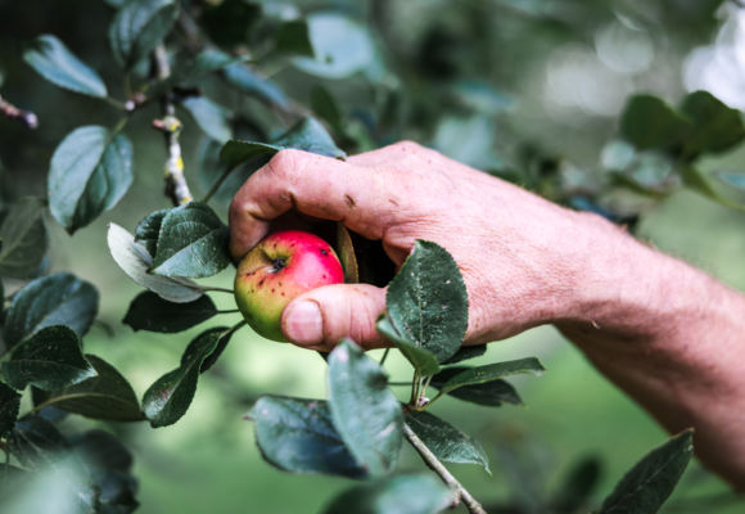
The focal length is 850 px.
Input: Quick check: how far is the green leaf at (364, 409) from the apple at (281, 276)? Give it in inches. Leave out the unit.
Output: 4
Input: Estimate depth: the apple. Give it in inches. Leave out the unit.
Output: 15
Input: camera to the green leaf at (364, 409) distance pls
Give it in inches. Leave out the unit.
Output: 12
